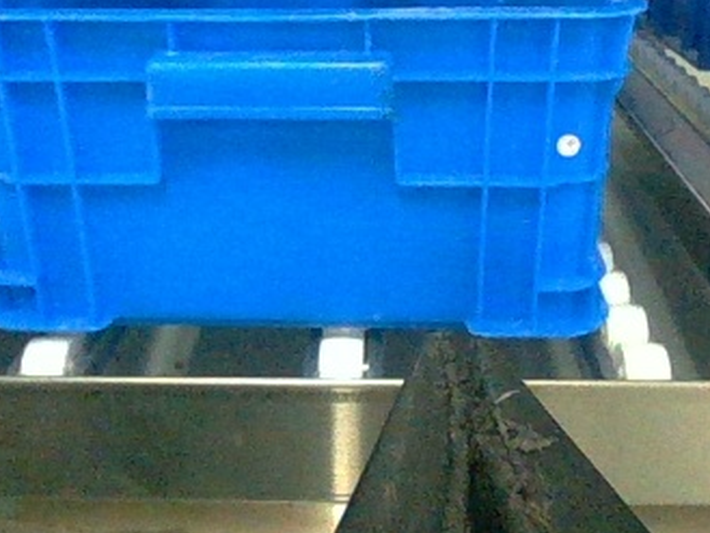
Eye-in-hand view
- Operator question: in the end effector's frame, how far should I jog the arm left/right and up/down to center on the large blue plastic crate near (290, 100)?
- Move the gripper 4.6 cm left and 8.4 cm down.
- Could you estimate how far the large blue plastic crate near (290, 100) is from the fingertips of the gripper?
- Looks like 26.9 cm.
